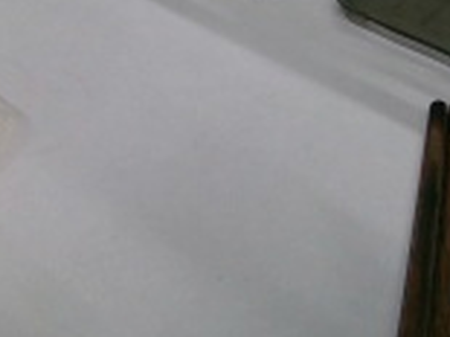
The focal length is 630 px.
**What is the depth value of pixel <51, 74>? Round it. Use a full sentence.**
Judging by eye, pixel <51, 74> is 20 cm from the camera.

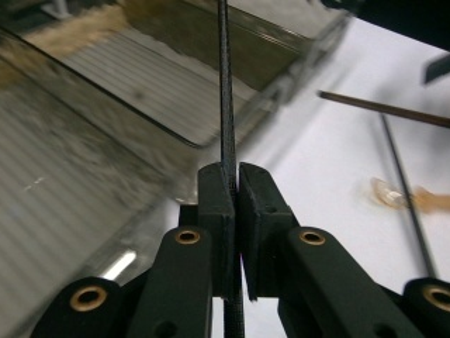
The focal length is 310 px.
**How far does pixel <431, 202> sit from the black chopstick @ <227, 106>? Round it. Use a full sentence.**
The vector from the black chopstick @ <227, 106> to pixel <431, 202> has a length of 25 cm.

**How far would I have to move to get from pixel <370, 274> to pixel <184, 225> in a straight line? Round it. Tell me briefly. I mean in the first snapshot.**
Straight-line distance, pixel <370, 274> to pixel <184, 225>: 5 cm.

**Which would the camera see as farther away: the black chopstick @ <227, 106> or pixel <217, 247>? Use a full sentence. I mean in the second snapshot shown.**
Ranking the black chopstick @ <227, 106> and pixel <217, 247> by depth, the farther comes out as the black chopstick @ <227, 106>.

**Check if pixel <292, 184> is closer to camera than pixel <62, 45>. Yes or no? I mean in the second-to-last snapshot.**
Yes

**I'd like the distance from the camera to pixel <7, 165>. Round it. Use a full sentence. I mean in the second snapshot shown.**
The range from the camera to pixel <7, 165> is 24 cm.

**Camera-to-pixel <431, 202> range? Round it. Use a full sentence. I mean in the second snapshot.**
Pixel <431, 202> sits 28 cm from the camera.

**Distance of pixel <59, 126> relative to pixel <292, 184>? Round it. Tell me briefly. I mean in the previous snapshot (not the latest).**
Straight-line distance, pixel <292, 184> to pixel <59, 126>: 7 cm.

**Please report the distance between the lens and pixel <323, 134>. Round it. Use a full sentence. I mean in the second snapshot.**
Seen from the camera, pixel <323, 134> lies at a depth of 33 cm.

